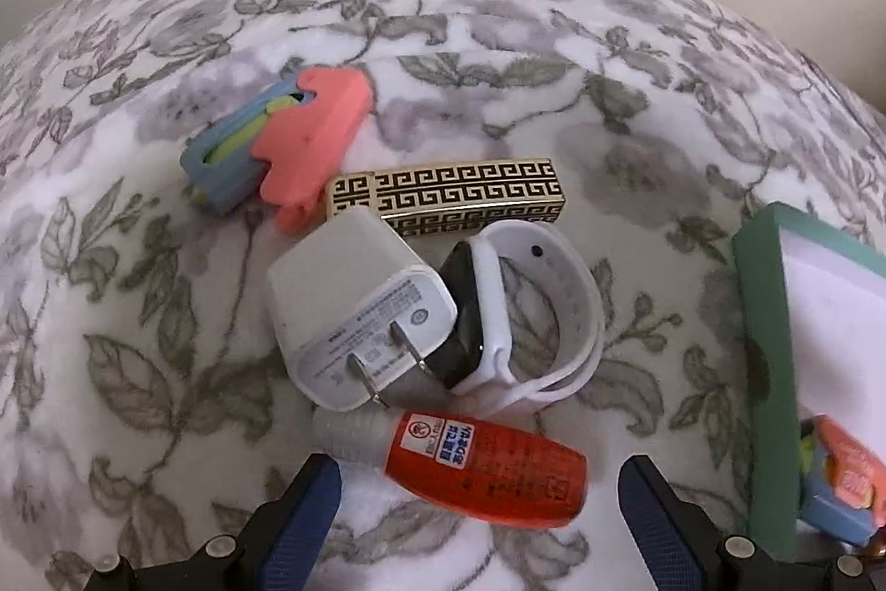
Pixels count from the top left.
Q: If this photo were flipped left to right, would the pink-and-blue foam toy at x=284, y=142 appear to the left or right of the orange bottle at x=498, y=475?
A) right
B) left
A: A
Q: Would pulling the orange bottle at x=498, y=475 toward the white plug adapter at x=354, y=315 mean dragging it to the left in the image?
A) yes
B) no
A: A
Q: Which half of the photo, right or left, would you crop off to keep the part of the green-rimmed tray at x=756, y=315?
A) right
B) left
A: B
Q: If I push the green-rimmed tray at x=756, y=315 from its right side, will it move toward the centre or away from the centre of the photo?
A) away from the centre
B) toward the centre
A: B
